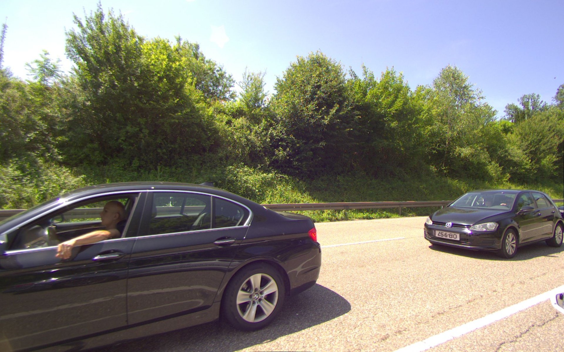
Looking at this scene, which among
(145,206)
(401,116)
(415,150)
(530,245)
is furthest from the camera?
(415,150)

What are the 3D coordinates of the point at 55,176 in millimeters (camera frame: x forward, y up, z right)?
(10684, 61, -8461)

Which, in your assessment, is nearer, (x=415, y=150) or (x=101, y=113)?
(x=101, y=113)

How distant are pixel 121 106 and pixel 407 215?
14.3 meters

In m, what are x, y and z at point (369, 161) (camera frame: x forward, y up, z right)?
(20.10, 1.09, 5.95)

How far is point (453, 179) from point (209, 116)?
20.4 metres

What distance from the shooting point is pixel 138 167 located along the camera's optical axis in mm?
12977

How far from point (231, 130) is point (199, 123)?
2.65 meters

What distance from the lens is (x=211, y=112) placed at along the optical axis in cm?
1488

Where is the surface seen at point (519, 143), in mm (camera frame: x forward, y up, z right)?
(32894, 3846, 26786)

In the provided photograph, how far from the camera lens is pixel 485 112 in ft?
103

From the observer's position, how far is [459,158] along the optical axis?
28.0 metres

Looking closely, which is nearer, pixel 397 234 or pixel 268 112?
pixel 397 234

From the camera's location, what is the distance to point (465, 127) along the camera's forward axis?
931 inches

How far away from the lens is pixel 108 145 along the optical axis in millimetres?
12769

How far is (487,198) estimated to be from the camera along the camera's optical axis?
26.1ft

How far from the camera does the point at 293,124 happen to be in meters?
15.9

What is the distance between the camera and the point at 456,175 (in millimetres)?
25570

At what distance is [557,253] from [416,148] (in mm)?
15720

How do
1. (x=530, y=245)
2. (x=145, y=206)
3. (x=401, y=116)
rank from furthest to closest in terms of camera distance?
(x=401, y=116) > (x=530, y=245) > (x=145, y=206)

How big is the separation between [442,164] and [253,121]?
16946 mm

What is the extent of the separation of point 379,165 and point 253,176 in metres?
9.96

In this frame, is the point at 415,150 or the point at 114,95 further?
the point at 415,150
